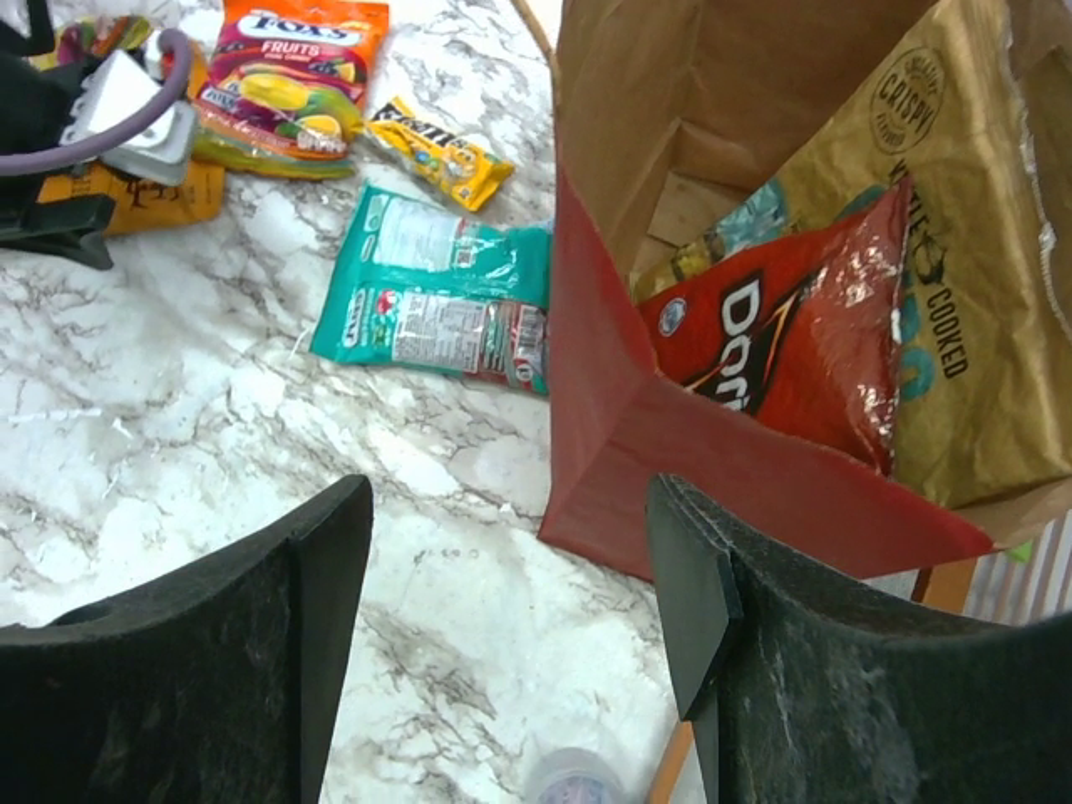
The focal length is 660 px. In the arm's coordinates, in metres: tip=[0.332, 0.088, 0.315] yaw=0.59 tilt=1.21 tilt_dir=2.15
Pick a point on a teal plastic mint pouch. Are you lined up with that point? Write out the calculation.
Teal plastic mint pouch: pixel (441, 292)
Spot straight below the gripper: (509, 581)
Gap right in the picture ≈ -0.048 m
Gap up in the picture ≈ 0.190 m
Picture right, in the arm's axes = (cos(yaw), sin(yaw)) = (cos(0.59), sin(0.59)) = (0.831, 0.556)
Picture up, in the arm's axes = (-sin(yaw), cos(yaw)) = (-0.556, 0.831)
Move = gap right × picture right + gap up × picture up = -0.048 × (0.831, 0.556) + 0.190 × (-0.556, 0.831) = (-0.146, 0.131) m
Goal = tip + move = (0.332, 0.088) + (-0.146, 0.131) = (0.186, 0.219) m
Length of the move = √((-0.146)² + 0.131²) = 0.196 m
Lined up (within 0.02 m)? 0.196 ≥ 0.02, so no
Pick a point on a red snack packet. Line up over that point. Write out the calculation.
Red snack packet: pixel (783, 334)
Spot straight below the gripper: (509, 581)
Gap right in the picture ≈ 0.127 m
Gap up in the picture ≈ 0.098 m
Picture right, in the arm's axes = (cos(yaw), sin(yaw)) = (cos(0.59), sin(0.59)) = (0.831, 0.556)
Picture up, in the arm's axes = (-sin(yaw), cos(yaw)) = (-0.556, 0.831)
Move = gap right × picture right + gap up × picture up = 0.127 × (0.831, 0.556) + 0.098 × (-0.556, 0.831) = (0.051, 0.152) m
Goal = tip + move = (0.332, 0.088) + (0.051, 0.152) = (0.383, 0.240) m
Length of the move = √(0.051² + 0.152²) = 0.160 m
Already lined up (within 0.02 m)? 0.160 ≥ 0.02, so no
